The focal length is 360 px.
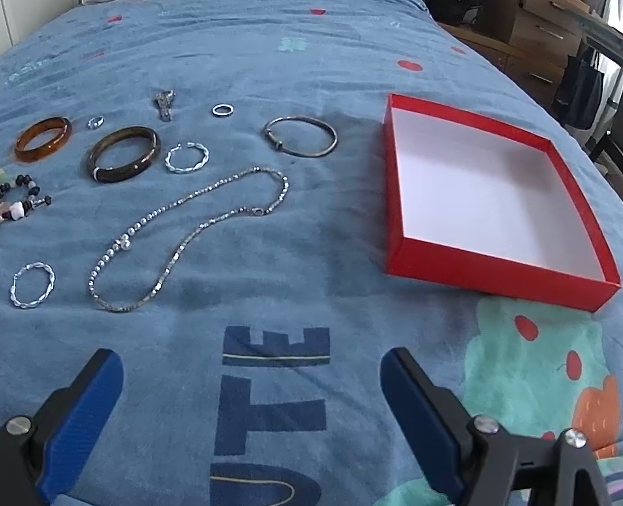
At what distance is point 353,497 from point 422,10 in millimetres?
1526

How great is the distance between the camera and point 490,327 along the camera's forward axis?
0.705 ft

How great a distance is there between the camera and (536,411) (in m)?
0.179

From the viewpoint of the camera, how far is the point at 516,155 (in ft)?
1.157

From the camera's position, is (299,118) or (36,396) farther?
(299,118)

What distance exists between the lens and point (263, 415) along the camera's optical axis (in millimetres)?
171

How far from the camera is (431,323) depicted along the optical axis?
0.216 m

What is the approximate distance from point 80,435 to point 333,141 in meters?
0.310

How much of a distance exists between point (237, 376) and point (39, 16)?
1.948 meters

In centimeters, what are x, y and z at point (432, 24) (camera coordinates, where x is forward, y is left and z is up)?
(92.6, -42.3, 72.3)

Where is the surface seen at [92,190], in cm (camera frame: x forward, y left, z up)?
(26.1, 18.7, 5.5)

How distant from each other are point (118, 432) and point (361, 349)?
0.473 ft

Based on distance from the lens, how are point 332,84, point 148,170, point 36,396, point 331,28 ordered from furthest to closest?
1. point 331,28
2. point 332,84
3. point 148,170
4. point 36,396

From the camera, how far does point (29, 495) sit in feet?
0.125

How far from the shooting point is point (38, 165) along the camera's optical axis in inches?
10.92

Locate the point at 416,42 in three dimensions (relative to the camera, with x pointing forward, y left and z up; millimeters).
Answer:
(657, -250, 454)

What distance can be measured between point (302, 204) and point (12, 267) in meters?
0.237

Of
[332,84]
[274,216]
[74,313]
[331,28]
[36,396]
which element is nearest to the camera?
[36,396]

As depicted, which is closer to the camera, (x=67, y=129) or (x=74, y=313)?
(x=74, y=313)

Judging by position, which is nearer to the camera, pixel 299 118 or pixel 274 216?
pixel 274 216

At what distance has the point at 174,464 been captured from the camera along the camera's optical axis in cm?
15.0

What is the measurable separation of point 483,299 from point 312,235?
0.433 feet

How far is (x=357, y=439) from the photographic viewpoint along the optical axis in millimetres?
167
